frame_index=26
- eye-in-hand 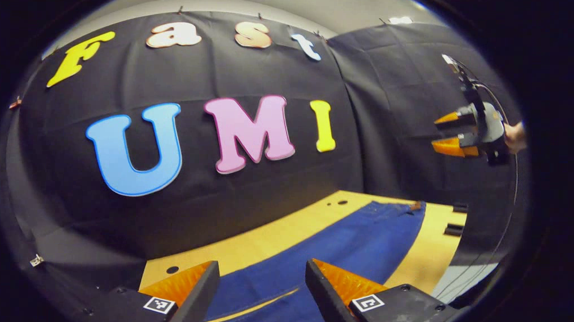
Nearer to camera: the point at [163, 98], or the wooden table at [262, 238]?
point at [163, 98]
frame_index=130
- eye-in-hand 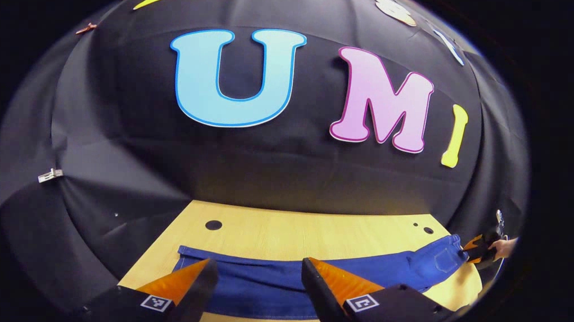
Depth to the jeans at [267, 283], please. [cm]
30
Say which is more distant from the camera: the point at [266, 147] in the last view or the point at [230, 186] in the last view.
point at [230, 186] in the last view
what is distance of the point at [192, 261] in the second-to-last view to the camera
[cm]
50
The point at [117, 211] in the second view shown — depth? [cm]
41
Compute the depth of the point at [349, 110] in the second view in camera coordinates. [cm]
42
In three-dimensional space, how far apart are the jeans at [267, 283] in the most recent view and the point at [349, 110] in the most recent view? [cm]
50
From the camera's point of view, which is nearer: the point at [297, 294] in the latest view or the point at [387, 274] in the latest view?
point at [297, 294] in the latest view
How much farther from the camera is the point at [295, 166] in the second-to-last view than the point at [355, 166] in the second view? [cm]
26
